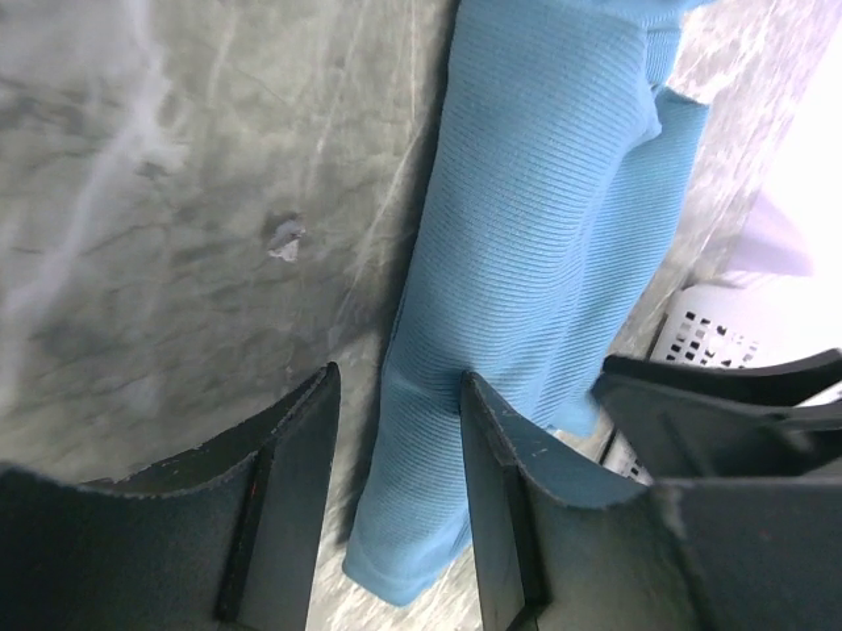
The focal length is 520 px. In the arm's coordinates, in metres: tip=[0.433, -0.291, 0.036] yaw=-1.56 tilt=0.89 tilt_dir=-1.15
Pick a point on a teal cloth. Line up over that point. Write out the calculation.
Teal cloth: pixel (566, 154)
Going straight down, the gripper lands at: (351, 351)
Error right in the picture: about 0.044 m
Error up in the picture: about 0.060 m
Picture right, in the arm's axes = (cos(yaw), sin(yaw)) = (cos(-1.56), sin(-1.56)) = (0.011, -1.000)
Picture up, in the arm's axes = (-sin(yaw), cos(yaw)) = (1.000, 0.011)
Move = error right * picture right + error up * picture up = 0.044 * (0.011, -1.000) + 0.060 * (1.000, 0.011) = (0.060, -0.043) m
Target = tip + move = (0.433, -0.291) + (0.060, -0.043) = (0.493, -0.334) m
Length of the move = sqrt(0.060^2 + (-0.043)^2) = 0.074 m
Already lined up (within 0.02 m)? 0.074 >= 0.02, so no
